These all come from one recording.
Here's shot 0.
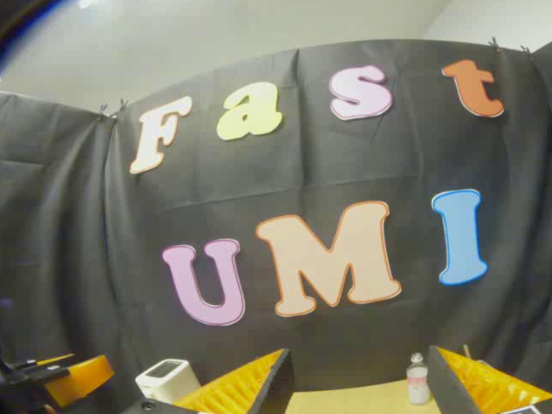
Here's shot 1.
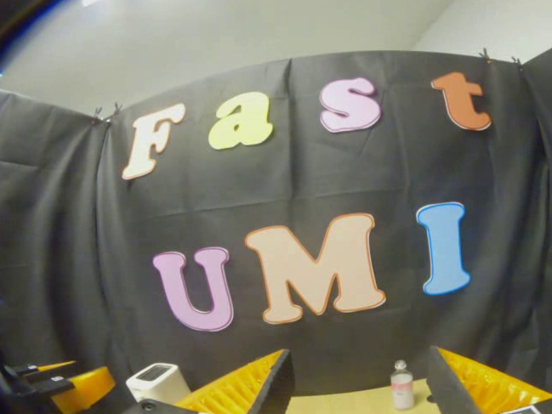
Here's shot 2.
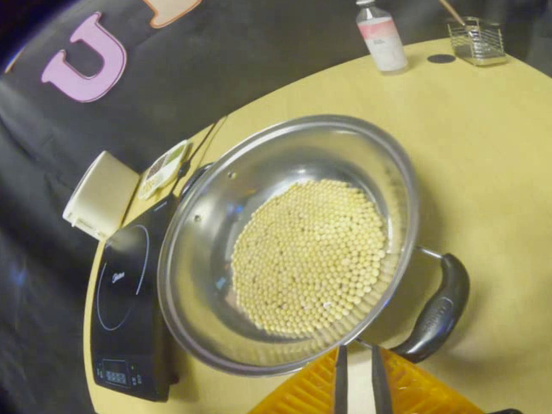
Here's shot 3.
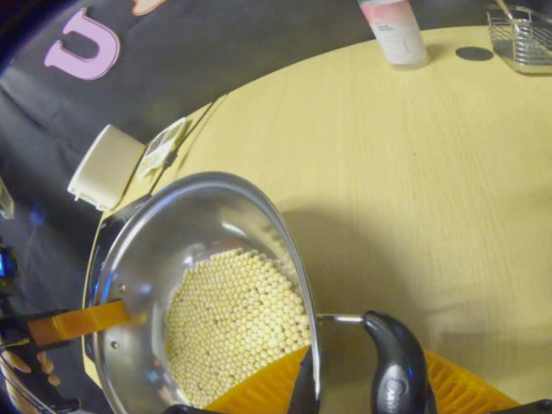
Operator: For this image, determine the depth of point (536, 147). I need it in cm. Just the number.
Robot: 15.3
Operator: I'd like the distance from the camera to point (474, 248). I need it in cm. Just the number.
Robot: 15.4
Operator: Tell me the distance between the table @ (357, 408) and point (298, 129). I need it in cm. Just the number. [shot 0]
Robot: 91.9
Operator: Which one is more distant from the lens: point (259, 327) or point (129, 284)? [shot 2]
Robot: point (129, 284)
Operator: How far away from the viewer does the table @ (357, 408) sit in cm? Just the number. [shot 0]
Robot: 53.1
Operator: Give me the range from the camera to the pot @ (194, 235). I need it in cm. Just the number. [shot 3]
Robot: 24.3
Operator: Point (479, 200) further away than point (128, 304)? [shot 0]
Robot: No
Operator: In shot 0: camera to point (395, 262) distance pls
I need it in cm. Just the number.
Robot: 66.2
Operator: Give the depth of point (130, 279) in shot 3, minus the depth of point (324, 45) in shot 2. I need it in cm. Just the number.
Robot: -24.5
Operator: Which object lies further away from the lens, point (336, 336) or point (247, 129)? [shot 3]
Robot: point (247, 129)
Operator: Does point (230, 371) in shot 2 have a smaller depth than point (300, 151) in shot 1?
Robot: Yes
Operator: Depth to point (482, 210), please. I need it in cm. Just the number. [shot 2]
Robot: 18.9
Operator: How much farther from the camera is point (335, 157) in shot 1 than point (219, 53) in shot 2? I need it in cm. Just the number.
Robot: 25.7
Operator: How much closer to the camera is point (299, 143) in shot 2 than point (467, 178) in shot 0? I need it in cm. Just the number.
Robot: 34.1
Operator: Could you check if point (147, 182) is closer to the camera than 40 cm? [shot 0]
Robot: No
